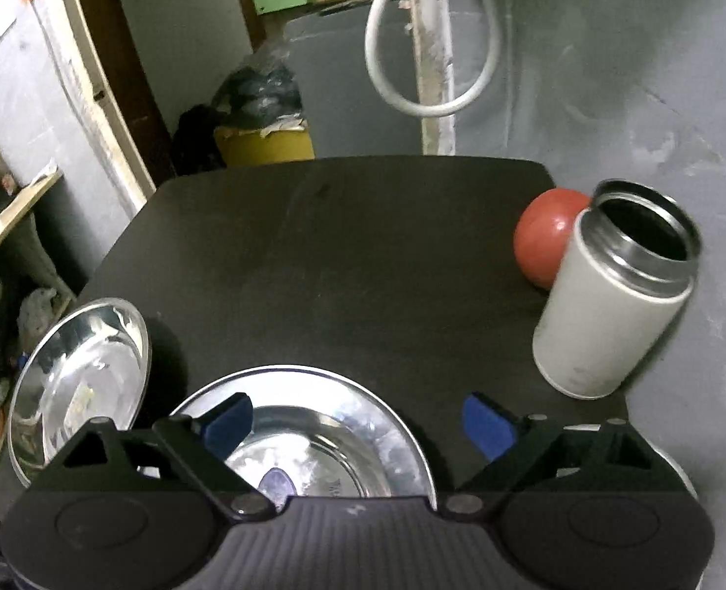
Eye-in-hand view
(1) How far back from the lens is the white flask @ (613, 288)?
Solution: 12.0 cm.
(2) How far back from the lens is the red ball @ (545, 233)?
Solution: 19.5 cm.
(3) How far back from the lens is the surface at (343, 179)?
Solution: 35.8 cm.
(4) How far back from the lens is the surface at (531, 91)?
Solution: 36.3 cm.
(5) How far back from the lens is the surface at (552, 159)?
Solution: 32.5 cm.
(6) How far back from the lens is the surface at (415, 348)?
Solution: 21.7 cm.
